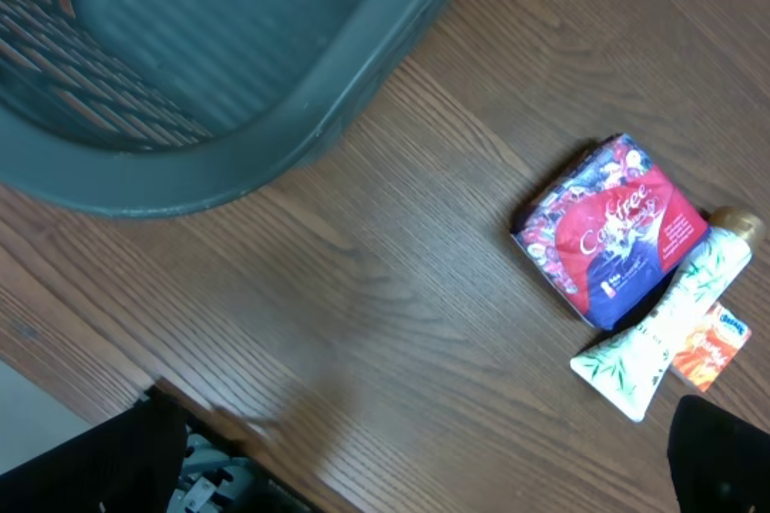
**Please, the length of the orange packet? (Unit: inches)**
2.9 inches

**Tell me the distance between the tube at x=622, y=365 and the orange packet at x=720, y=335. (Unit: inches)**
4.2 inches

